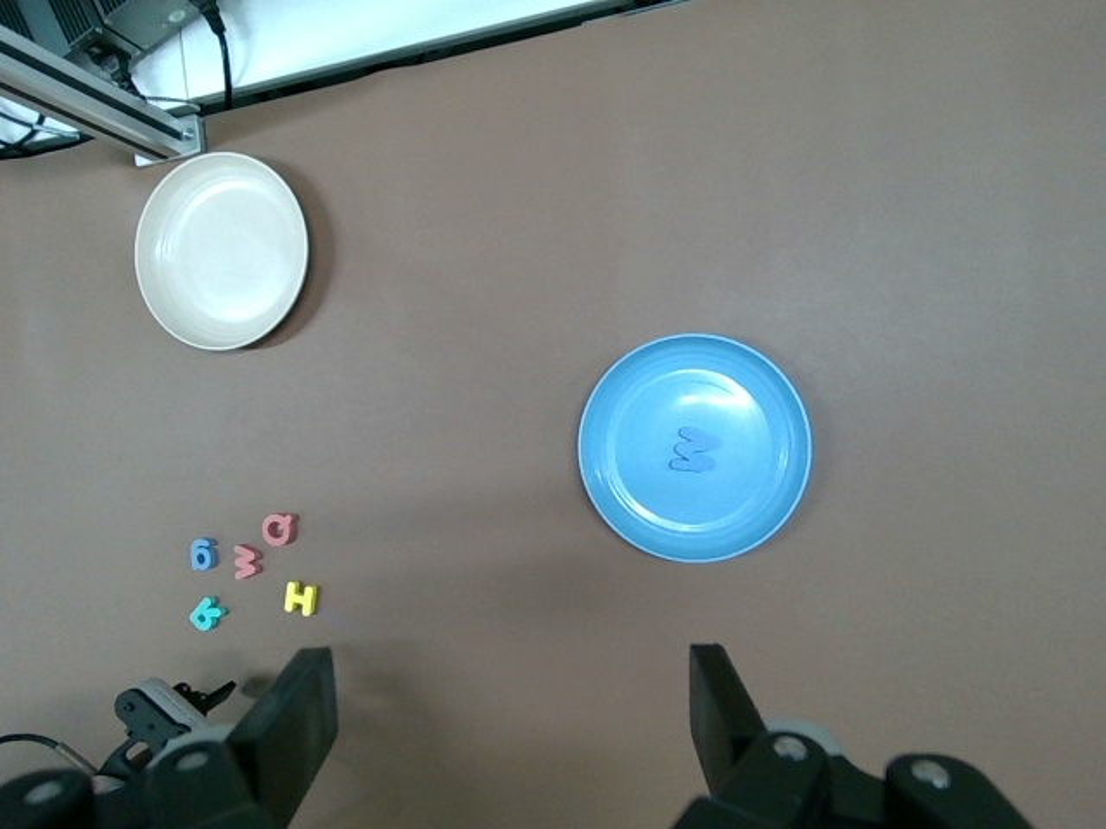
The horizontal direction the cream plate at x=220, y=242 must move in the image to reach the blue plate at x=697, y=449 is right.
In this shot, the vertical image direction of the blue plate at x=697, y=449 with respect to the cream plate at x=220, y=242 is down.
